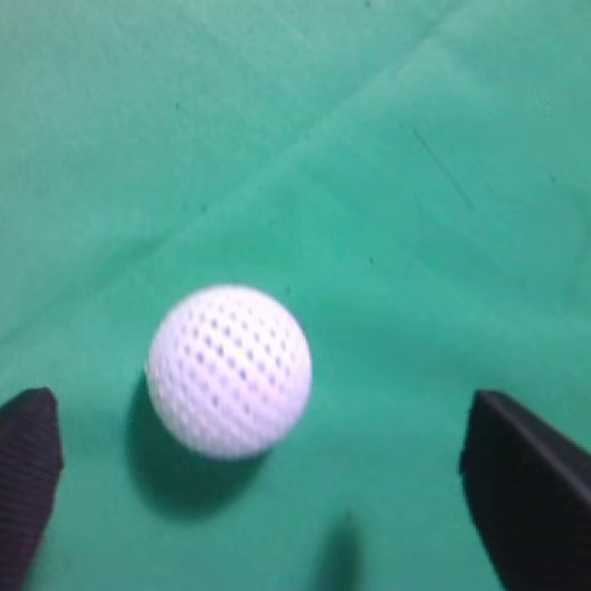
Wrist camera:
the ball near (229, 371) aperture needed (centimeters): 3.9
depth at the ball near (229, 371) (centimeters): 12.9
